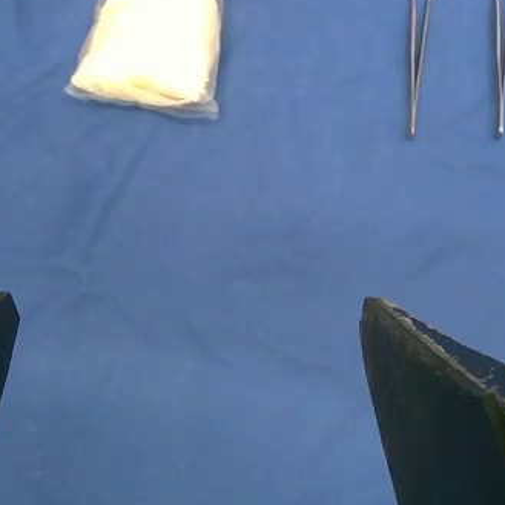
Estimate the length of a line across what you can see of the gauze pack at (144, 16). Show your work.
Real size: about 7.6 cm
Opposite edges: (97, 8), (220, 29)
Apparent size = sqrt((220 - 97)^2 + (29 - 8)^2) = 125 px
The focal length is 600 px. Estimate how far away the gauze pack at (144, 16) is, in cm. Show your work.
Depth = focal length * real size / apparent size = 600 * 7.6 / 125 = 36.5 cm
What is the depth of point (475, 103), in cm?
35.4
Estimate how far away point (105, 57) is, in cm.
35.2
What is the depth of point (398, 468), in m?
0.121
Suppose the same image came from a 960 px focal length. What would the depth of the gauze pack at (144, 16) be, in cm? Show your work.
Depth = focal length * real size / apparent size = 960 * 7.6 / 125 = 58.4 cm
